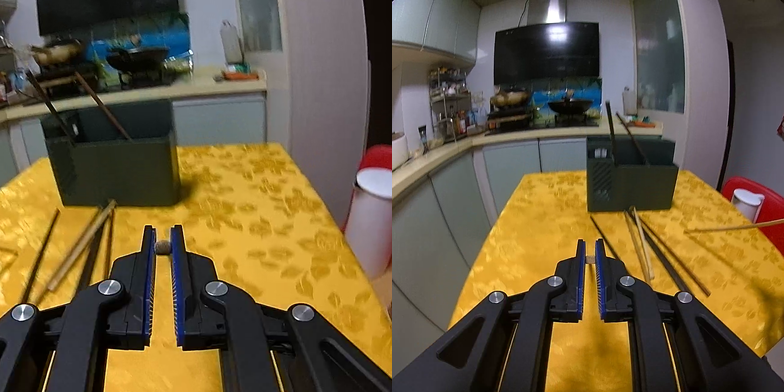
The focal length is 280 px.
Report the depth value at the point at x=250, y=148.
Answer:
It's 25.4 inches away.
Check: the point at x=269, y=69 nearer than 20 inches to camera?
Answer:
No.
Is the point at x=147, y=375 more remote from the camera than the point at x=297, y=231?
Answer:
No.
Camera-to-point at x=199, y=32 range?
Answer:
54.7 inches from the camera.
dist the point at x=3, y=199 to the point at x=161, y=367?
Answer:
Just about 19.3 inches.
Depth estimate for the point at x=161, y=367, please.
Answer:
The point at x=161, y=367 sits about 7.9 inches away.
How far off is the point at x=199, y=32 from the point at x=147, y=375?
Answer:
The distance is about 63.5 inches.
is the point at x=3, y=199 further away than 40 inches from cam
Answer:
No.
